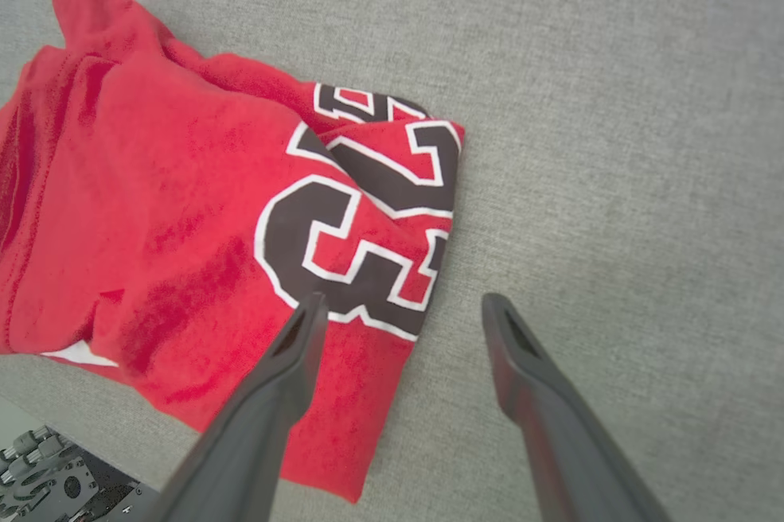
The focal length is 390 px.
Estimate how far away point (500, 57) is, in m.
0.163
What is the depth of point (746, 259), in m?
0.139
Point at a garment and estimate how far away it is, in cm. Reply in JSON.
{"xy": [198, 188], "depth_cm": 13.9}
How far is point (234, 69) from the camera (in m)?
0.163
